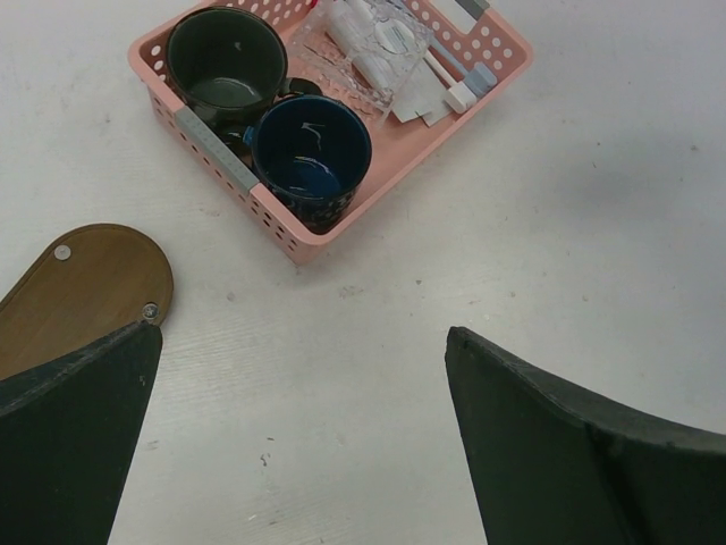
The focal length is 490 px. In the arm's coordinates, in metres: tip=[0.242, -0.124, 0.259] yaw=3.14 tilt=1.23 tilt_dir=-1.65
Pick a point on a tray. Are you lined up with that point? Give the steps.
Tray: pixel (60, 301)
Going straight down, the gripper lands at: (242, 402)
Gap right in the image: about -0.136 m
Gap up in the image: about 0.064 m
Image right, in the arm's axes = (cos(yaw), sin(yaw)) = (cos(3.14), sin(3.14)) = (-1.000, 0.002)
Image up, in the arm's axes = (-sin(yaw), cos(yaw)) = (-0.002, -1.000)
Move = gap right * image right + gap up * image up = -0.136 * (-1.000, 0.002) + 0.064 * (-0.002, -1.000) = (0.136, -0.064) m
Target = tip + move = (0.242, -0.124) + (0.136, -0.064) = (0.378, -0.188) m
Distance to move = sqrt(0.136^2 + (-0.064)^2) = 0.150 m
Lined up (within 0.02 m)? 0.150 >= 0.02, so no
